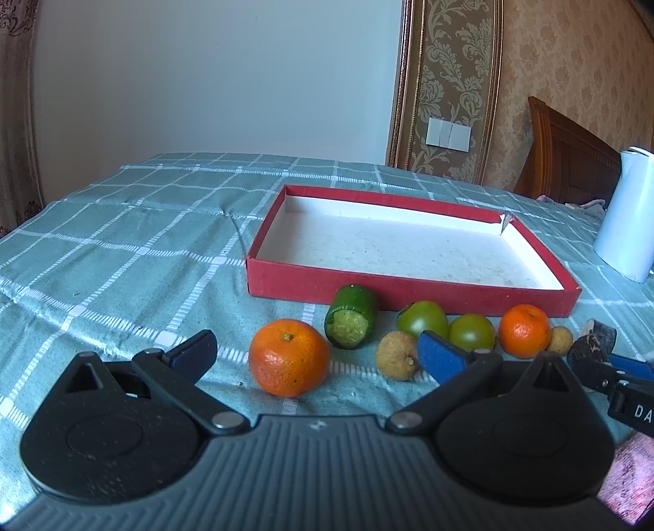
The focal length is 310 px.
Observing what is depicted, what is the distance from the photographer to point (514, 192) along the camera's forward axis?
1039 mm

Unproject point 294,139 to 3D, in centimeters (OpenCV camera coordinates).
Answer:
(-7.4, -36.4, 88.1)

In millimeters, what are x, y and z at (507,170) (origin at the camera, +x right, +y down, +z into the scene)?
(754, -354, 1008)

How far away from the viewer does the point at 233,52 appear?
735 mm

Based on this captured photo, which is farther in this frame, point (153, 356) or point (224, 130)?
point (224, 130)

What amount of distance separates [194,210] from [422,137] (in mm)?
762

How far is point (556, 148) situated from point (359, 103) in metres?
0.83

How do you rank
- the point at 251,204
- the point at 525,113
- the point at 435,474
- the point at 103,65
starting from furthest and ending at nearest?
1. the point at 525,113
2. the point at 103,65
3. the point at 251,204
4. the point at 435,474

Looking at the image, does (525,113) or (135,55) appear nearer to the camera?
(135,55)

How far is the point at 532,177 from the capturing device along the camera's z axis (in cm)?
93.0

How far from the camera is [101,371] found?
6.9 cm

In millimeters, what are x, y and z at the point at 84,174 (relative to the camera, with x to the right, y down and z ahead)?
(-861, -312, 844)

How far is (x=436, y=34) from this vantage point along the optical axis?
0.70m

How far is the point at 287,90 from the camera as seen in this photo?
0.81 meters

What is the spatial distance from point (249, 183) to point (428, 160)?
0.66m

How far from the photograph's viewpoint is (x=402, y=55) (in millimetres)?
723

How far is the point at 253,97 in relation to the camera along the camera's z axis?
0.81 meters

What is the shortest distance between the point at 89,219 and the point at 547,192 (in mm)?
1354

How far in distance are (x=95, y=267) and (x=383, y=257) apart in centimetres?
29.0

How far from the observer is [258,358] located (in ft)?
0.49

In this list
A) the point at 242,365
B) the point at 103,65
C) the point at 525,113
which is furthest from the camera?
the point at 525,113

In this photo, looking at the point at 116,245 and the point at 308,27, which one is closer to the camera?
the point at 116,245

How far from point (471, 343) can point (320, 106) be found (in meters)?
0.84
